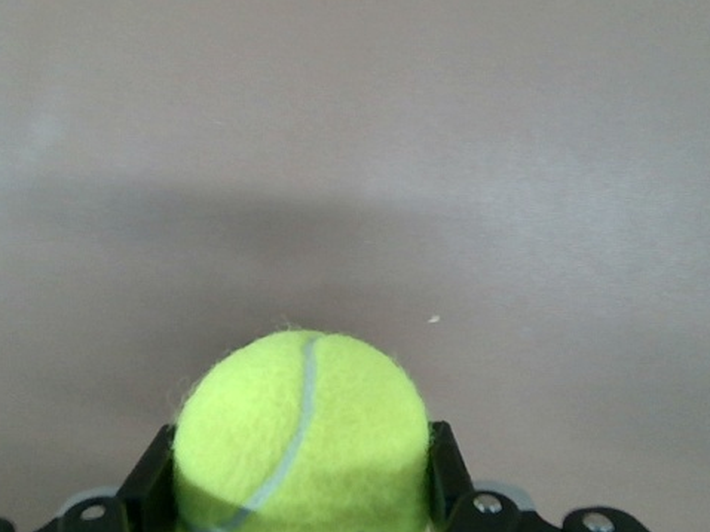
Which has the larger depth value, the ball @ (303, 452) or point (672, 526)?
point (672, 526)
